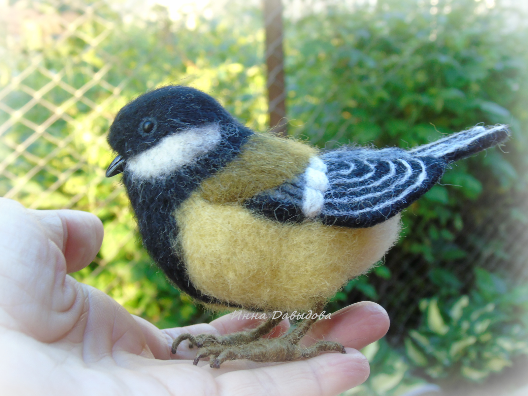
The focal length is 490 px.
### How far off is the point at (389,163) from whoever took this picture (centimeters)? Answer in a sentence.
The depth is 16.9cm.

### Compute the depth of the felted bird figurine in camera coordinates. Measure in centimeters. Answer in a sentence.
The felted bird figurine sits about 15.4cm away.

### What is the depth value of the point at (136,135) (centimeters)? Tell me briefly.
Roughly 16.3cm.

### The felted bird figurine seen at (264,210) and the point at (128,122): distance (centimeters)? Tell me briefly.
roughly 5.5cm

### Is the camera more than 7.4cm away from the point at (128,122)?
Yes.

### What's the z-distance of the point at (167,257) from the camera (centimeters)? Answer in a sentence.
Its depth is about 16.1cm.

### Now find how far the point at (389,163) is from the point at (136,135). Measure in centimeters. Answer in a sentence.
I'd say 8.7cm.

